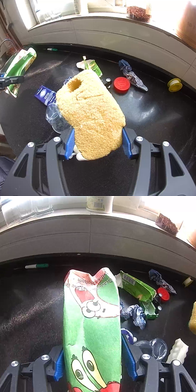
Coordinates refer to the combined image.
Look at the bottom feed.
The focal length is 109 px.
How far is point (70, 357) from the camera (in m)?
0.078
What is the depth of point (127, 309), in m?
0.248
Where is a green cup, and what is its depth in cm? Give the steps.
Position in the image: (92, 336)
Edges: (62, 338), (121, 338)
Size in the image = 121 − 62 = 59 px
Physical size ≈ 4.9 cm
Distance = focal length × physical size / size in the image = 109 × 4.9 / 59 = 9.1 cm
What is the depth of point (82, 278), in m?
0.106
